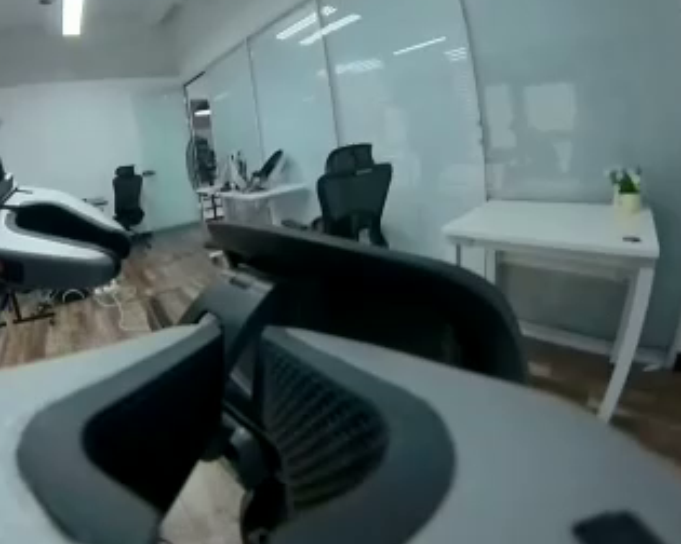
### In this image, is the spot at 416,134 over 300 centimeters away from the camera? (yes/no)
No.

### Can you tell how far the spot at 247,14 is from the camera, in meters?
Estimated at 2.509 meters.

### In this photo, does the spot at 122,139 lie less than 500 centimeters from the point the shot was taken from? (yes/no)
Yes.

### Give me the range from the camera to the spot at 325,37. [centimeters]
Depth: 212.4 centimeters.

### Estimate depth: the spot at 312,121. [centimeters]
I'd say 257.4 centimeters.

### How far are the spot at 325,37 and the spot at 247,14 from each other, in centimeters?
My estimate is 118.8 centimeters.

